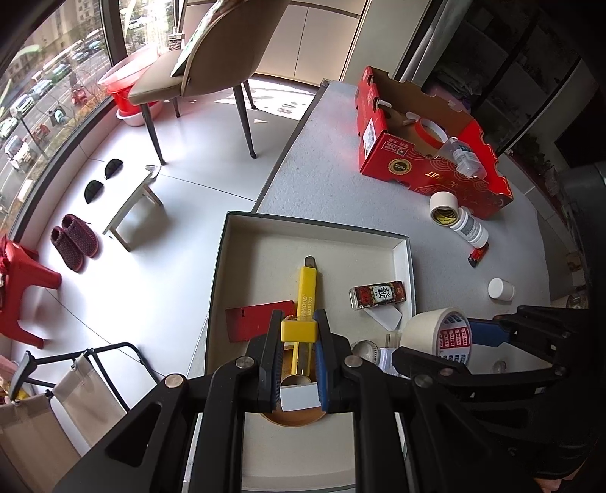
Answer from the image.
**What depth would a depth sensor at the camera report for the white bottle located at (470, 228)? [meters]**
0.294

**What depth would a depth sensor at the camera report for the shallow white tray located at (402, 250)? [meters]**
0.264

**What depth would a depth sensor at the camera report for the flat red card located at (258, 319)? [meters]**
0.219

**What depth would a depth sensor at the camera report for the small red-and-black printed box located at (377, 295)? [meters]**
0.237

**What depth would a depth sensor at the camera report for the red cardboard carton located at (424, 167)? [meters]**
0.282

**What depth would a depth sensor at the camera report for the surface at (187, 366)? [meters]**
0.659

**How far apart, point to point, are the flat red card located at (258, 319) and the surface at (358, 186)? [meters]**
0.230

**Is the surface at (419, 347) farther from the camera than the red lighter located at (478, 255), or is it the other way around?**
red lighter located at (478, 255)

